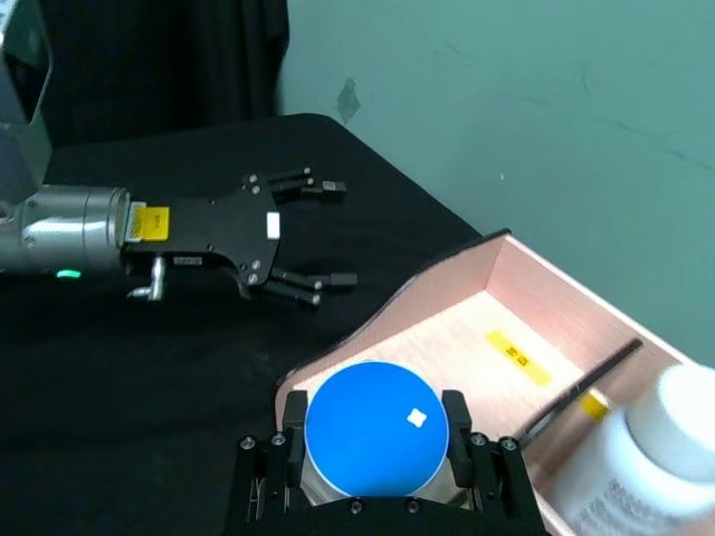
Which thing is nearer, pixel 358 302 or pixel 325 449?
pixel 325 449

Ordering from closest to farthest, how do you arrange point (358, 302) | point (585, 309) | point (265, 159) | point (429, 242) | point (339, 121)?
point (585, 309) → point (358, 302) → point (429, 242) → point (265, 159) → point (339, 121)

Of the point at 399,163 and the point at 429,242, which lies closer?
the point at 429,242

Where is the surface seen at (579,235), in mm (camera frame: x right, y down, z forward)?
(228, -34, 445)

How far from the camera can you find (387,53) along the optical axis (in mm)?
617

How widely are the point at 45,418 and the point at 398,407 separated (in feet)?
1.026

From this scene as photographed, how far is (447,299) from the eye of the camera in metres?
0.320

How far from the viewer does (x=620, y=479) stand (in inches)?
6.64

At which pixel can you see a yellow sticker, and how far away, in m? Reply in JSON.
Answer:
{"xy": [154, 222], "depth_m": 0.281}

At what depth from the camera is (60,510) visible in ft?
0.919

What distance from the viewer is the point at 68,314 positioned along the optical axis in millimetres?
402

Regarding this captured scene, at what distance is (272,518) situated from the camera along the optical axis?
106 millimetres

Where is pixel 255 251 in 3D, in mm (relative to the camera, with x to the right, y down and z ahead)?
(-65, -11, 287)

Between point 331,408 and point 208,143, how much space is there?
2.053ft

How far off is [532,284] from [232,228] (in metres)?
0.209

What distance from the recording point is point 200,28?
80.5 centimetres

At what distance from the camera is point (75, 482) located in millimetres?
293

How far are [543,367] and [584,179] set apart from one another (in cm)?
22.2
